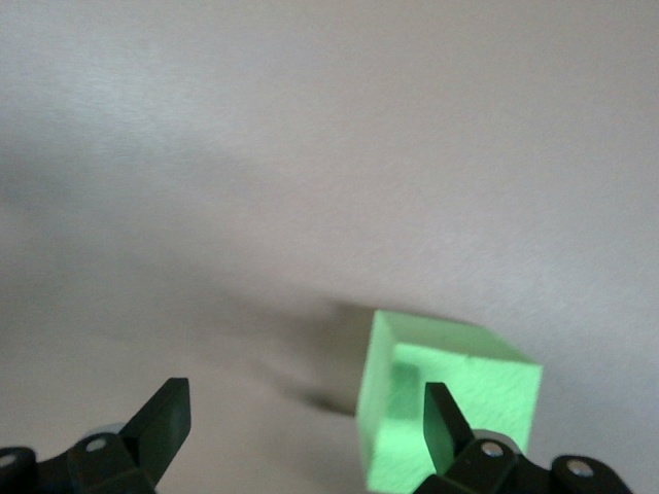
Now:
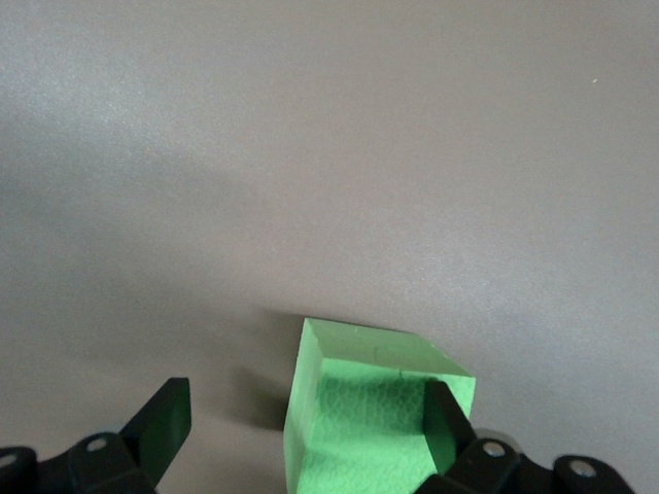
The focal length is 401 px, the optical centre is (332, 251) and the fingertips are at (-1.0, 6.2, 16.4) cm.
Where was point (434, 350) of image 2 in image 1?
[500, 340]
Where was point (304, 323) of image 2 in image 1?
[374, 314]
